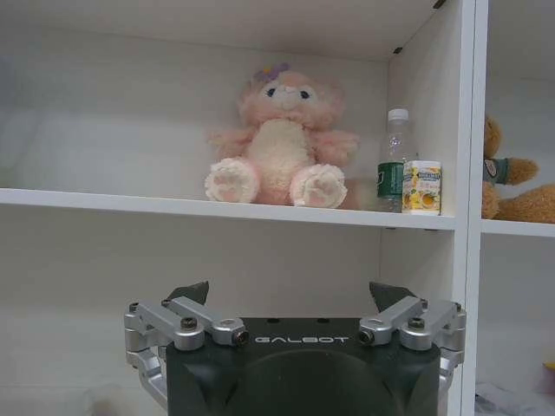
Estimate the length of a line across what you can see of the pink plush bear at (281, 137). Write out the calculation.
Actual size: about 23.5 cm
Edges: (213, 133), (357, 142)
Size in the image = sqrt((357 - 213)^2 + (142 - 133)^2) = 144 px
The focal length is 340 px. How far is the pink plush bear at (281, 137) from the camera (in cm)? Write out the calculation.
Depth = focal length * actual size / size in the image = 340 * 23.5 / 144 = 55.5 cm
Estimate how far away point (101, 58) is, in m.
0.643
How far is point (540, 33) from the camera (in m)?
0.567
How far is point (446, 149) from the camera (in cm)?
48.3
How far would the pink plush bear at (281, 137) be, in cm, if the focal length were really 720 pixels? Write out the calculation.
Depth = focal length * actual size / size in the image = 720 * 23.5 / 144 = 117.5 cm
